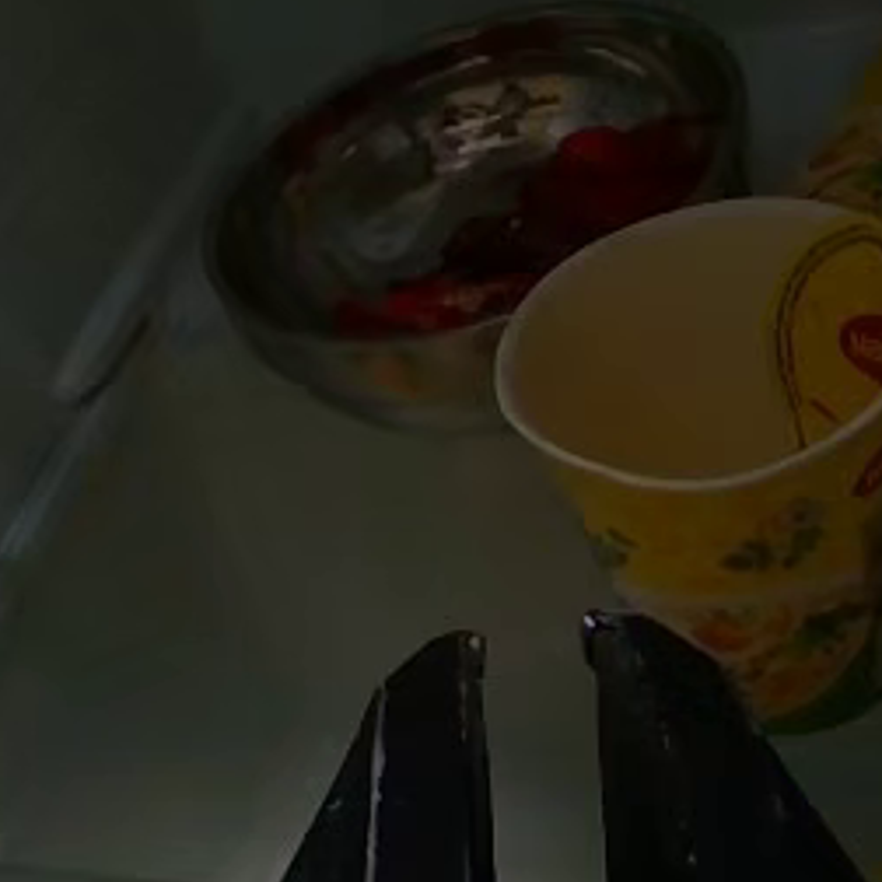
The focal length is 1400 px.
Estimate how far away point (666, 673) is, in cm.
9.3
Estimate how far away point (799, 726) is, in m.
0.332
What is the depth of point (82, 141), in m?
0.511
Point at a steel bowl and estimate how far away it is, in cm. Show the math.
Position in the image: (470, 208)
Endpoints: (272, 363), (668, 18)
Size in the image = √((668 - 272)² + (363 - 18)²) = 525 px
True size ≈ 17.1 cm
Distance = focal length × true size / size in the image = 1400 × 17.1 / 525 = 45.6 cm
